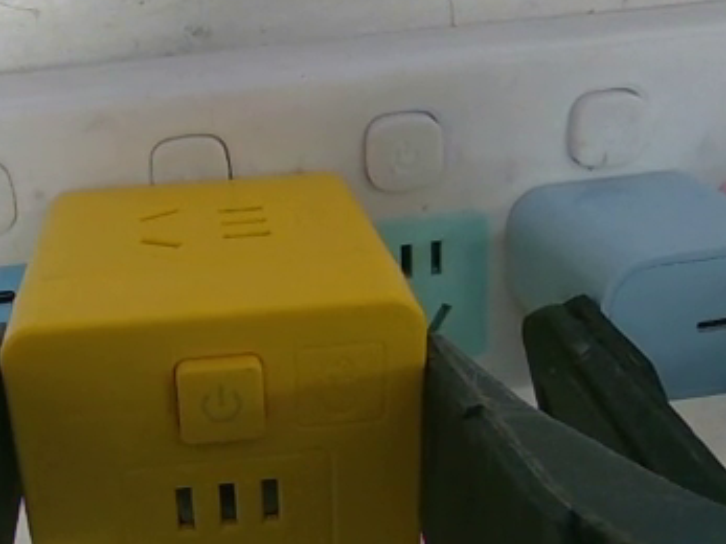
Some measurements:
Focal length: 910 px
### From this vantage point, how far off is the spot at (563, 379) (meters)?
0.149 meters

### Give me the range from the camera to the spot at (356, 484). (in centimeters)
13.3 centimeters

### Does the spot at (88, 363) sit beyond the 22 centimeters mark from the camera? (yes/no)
No

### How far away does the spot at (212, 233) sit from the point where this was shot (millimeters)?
149 millimeters

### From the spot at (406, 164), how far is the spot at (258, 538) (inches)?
3.1 inches

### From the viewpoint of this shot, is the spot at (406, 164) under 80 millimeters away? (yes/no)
No

